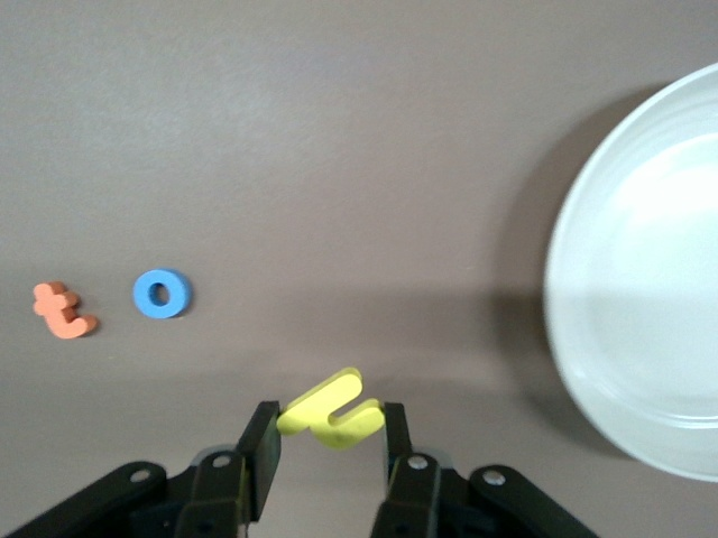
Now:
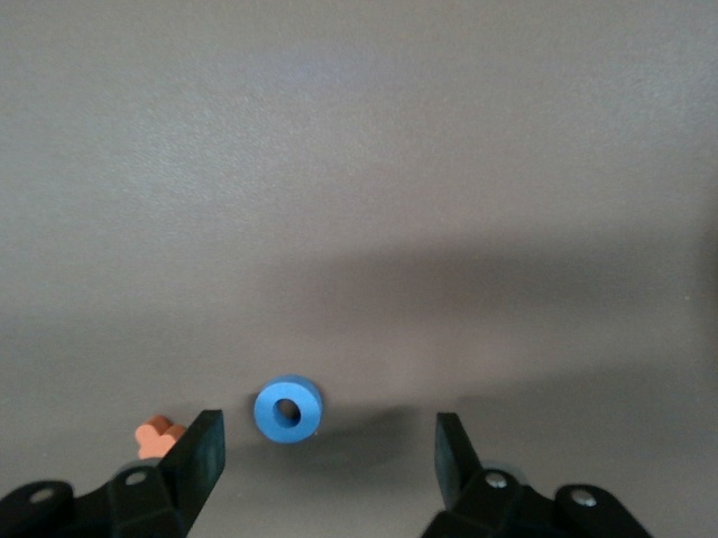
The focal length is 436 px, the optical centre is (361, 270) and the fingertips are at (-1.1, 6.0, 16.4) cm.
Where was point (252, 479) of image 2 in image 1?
[123, 343]
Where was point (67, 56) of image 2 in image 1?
out of view
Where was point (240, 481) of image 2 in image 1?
[111, 342]
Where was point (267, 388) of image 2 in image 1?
[148, 272]
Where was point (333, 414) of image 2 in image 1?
[196, 302]
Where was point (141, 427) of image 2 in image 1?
[40, 285]
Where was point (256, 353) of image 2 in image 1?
[146, 245]
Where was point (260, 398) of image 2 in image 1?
[141, 278]
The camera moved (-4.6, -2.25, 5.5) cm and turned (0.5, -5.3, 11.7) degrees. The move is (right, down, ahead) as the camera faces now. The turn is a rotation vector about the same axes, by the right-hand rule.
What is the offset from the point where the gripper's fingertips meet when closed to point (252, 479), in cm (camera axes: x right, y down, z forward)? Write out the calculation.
Same point in image 1: (123, 343)
Lens distortion: small
With the camera's turn undone = (123, 343) rotated by (-0.5, 5.3, -11.7) degrees = (191, 385)
Parallax in y = 385 − 479 = -94 px
Pixels from centre = 385 − 270 = 115 px
Depth = (focal length × move down − pixels from centre × move ahead) ÷ parallax = (436 × (-2.25) − 115 × 5.5) ÷ (-94) = (-981 − 632.5) ÷ (-94) = -1613.5 ÷ (-94) = 17.2 cm
Right of the camera = (x − centre x) × depth ÷ focal length = (252 − 361) × 17.2 ÷ 436 = -4.3 cm
Down from the camera = (y − centre y) × depth ÷ focal length = (479 − 270) × 17.2 ÷ 436 = 8.2 cm
From the fingertips = (right, down, depth) − fingertips = (-4.3, 8.2, 17.2) − (-1.1, 6.0, 16.4) = (-3.2, 2.2, 0.8) cm
Would closing now pinch that exact spot? no
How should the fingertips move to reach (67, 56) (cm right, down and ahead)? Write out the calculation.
Same point in image 1: out of view, so can't triangulate
Depth ≈ 15.8 cm
Right of the camera ≈ -10.8 cm
Down from the camera ≈ -7.9 cm
From the fingertips = (right, down, depth) − fingertips = (-10.8, -7.9, 15.8) − (-1.1, 6.0, 16.4) = (-9.7, -13.9, -0.6) cm
Would closing now pinch that exact spot? no
